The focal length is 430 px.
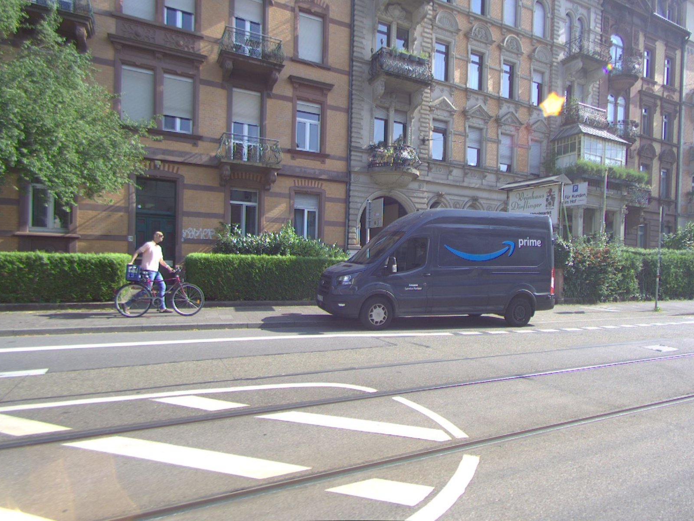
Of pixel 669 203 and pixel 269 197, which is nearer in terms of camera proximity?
pixel 269 197

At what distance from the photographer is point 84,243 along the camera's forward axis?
47.4ft

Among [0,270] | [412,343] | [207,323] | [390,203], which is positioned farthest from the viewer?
[390,203]

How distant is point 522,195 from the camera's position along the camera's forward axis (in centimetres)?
1747

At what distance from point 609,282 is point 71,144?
1838cm

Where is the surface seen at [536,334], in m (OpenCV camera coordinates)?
(3.89, 1.46, 8.64)

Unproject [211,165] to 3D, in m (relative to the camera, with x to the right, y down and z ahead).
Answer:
(-5.06, -3.39, 16.13)

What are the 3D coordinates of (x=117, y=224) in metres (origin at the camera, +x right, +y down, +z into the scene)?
(-7.82, -1.19, 14.85)

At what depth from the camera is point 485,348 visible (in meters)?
7.19

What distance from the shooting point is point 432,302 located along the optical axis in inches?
378

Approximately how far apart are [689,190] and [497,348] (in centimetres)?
3166

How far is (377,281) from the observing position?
9.06m

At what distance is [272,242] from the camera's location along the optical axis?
1553 cm

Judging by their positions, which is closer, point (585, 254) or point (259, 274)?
point (259, 274)

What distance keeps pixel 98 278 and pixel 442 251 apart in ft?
26.2

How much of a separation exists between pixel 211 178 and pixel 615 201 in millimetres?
21540

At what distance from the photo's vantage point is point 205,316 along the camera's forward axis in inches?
376

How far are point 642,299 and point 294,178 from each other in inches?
603

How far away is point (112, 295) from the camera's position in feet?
34.0

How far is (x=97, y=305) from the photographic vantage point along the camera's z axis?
10098 millimetres

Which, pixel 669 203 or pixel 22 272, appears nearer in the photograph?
pixel 22 272

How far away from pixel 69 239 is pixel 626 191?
2892 cm

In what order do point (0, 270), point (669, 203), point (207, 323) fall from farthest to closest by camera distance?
point (669, 203) > point (0, 270) > point (207, 323)
